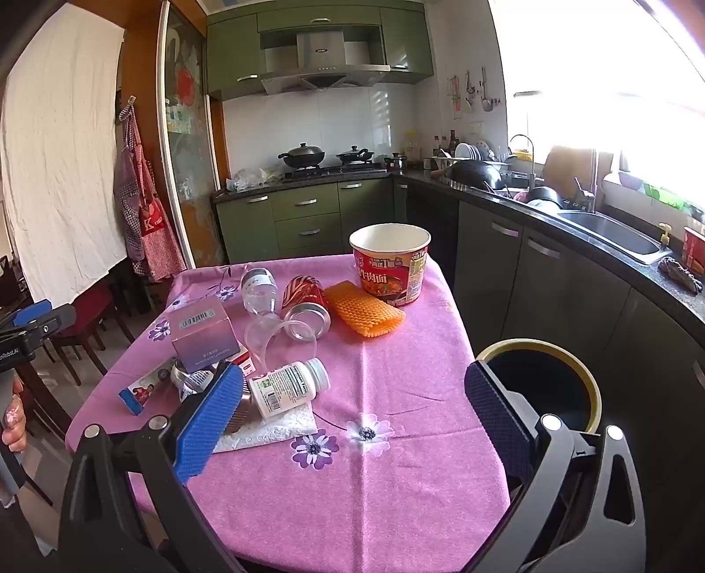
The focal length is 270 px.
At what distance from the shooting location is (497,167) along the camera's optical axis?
121.3cm

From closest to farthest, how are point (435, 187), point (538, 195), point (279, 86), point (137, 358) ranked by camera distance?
point (137, 358)
point (538, 195)
point (435, 187)
point (279, 86)

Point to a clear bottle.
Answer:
(258, 289)

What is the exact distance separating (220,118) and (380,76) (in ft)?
4.406

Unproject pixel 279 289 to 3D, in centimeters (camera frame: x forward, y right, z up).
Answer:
(52.7, -14.0, 0.3)

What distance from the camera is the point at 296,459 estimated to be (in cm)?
22.2

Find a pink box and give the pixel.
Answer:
(201, 335)

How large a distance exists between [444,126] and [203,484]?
88.73 inches

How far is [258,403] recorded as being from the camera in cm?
24.4

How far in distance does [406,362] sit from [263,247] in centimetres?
173.5

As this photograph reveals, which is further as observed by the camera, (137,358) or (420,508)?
(137,358)

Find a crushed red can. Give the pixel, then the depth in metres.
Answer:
(306, 300), 0.368 metres

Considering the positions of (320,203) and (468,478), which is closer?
(468,478)

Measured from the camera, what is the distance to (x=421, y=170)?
1800mm

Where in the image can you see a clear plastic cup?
[282, 342]

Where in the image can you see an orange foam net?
(364, 311)

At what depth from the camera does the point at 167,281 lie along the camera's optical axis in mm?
1320

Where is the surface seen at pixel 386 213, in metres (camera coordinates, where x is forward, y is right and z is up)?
(1.888, 0.262, 0.556)

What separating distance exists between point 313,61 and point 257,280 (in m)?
1.929

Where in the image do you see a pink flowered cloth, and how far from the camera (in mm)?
(397,485), 192 mm

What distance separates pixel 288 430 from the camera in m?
0.249

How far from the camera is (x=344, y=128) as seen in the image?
2.004 m
